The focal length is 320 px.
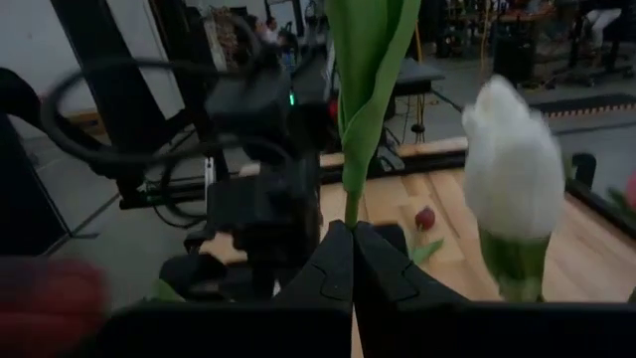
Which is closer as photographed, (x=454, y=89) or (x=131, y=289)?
(x=131, y=289)

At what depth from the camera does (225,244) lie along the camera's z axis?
2.063 feet

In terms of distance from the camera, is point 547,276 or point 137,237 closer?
point 547,276

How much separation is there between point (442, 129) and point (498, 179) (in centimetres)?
327.2

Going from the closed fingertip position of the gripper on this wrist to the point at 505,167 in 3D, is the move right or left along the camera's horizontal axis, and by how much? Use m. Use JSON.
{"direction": "right", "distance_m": 0.049}

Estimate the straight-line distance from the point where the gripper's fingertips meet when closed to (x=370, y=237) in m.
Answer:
0.019

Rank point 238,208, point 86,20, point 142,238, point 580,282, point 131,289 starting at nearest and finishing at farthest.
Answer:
point 238,208, point 580,282, point 131,289, point 142,238, point 86,20

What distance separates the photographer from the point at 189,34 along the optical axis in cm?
63.7

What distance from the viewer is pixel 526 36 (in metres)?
4.071

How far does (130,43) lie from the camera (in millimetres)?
3198

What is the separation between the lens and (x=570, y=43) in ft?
13.139

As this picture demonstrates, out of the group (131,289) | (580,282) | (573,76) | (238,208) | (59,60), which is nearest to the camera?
(238,208)

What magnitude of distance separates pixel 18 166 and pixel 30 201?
0.244 metres

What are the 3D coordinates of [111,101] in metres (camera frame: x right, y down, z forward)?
(-1.968, -0.739, 3.005)

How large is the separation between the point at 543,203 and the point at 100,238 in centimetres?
280.6

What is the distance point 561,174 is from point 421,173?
683mm

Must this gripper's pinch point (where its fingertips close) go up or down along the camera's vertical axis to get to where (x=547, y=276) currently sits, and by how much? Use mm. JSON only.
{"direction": "down", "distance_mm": 117}

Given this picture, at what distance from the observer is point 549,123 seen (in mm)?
2870

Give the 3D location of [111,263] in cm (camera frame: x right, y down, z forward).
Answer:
(-133.3, 52.6, 203.6)

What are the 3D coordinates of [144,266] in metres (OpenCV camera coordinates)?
(-1.079, 0.523, 1.959)

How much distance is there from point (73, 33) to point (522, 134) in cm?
358.3

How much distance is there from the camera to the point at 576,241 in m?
0.500

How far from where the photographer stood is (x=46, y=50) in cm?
323.6

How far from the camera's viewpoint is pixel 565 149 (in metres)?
2.434

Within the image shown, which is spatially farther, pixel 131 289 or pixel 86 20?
pixel 86 20

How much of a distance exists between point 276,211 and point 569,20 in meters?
5.227

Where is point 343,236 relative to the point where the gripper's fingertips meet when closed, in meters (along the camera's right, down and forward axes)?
(-0.004, -0.003, -0.018)
